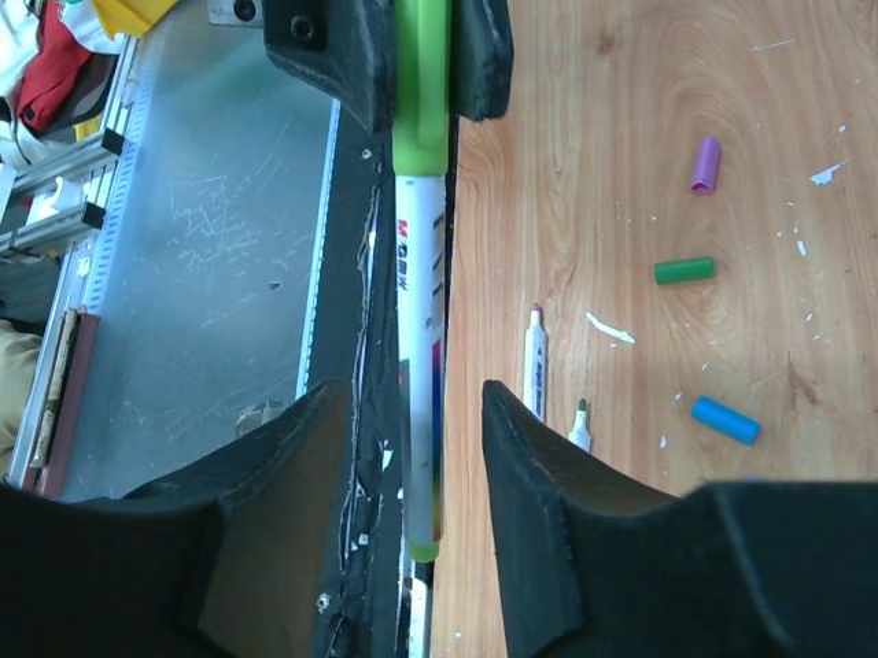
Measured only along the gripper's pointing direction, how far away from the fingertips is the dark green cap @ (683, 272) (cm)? 13.4 centimetres
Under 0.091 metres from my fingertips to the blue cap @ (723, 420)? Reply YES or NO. NO
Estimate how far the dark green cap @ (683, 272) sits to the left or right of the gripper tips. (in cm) right 14.6 centimetres
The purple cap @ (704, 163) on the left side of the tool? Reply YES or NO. NO
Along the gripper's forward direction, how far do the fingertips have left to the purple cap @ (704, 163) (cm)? 18.9 centimetres
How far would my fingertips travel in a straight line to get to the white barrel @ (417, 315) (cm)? 4.1 centimetres
